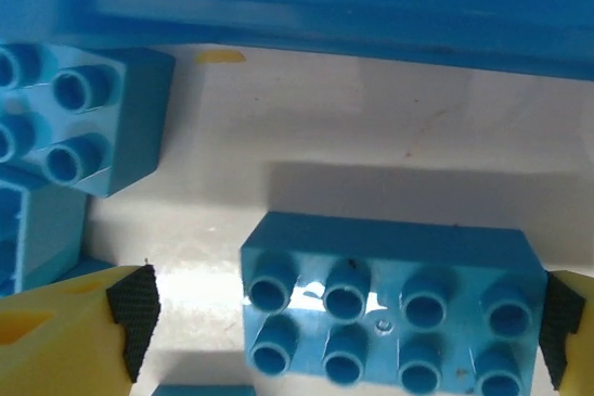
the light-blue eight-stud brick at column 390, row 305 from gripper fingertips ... 0.010 m
